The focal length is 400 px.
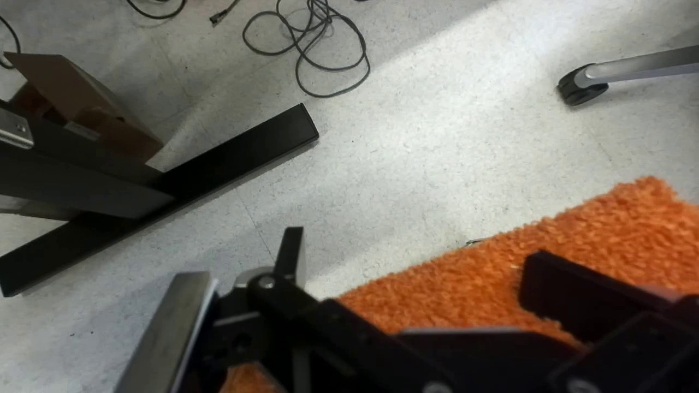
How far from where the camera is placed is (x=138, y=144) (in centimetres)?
69.7

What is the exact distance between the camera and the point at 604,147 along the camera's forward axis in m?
0.728

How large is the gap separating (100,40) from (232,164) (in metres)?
0.383

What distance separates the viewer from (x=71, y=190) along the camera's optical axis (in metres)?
0.485

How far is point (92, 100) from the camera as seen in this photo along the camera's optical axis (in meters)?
0.596

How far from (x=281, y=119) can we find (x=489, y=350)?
0.683 metres

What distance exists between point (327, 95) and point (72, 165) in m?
0.440

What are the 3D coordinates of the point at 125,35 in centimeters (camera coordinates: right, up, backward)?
(-43.9, 31.6, -78.9)

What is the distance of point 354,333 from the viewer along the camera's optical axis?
8.5 cm

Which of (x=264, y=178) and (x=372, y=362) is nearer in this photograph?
(x=372, y=362)

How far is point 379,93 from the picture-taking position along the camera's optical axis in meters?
0.755

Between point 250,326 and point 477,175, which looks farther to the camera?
point 477,175

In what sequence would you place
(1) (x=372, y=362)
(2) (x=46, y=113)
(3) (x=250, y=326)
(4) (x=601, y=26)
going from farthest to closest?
(4) (x=601, y=26) > (2) (x=46, y=113) > (3) (x=250, y=326) > (1) (x=372, y=362)

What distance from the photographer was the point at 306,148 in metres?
0.743

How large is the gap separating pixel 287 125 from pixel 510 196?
0.422m

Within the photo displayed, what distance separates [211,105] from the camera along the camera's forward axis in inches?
29.98

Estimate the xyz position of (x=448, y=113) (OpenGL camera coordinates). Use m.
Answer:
(0.187, 0.154, -0.746)

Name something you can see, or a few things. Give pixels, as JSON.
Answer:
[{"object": "orange towel", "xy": [447, 289]}]
